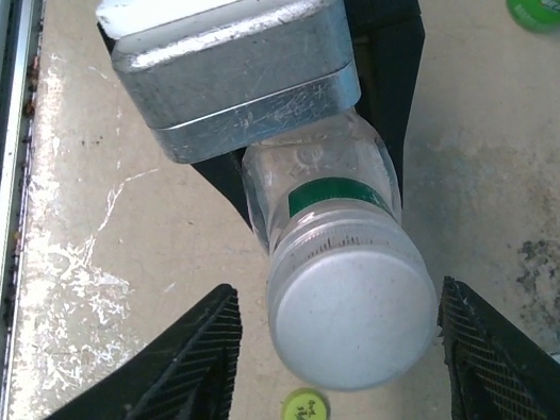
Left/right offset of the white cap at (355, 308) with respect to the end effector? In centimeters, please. right 0.3 centimeters
